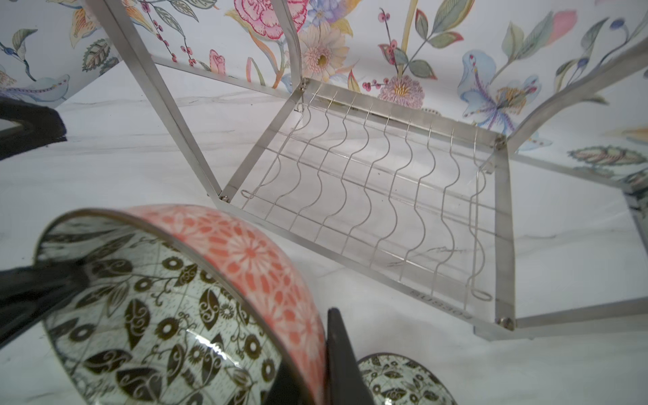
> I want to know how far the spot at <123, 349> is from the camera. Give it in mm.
around 107 mm
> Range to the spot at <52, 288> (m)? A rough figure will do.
around 0.08 m
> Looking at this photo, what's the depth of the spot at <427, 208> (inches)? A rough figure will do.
around 14 in
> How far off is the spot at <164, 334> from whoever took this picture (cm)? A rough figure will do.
around 12 cm
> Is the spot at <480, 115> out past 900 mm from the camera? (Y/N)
N
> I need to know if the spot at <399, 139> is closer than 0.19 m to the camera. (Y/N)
N
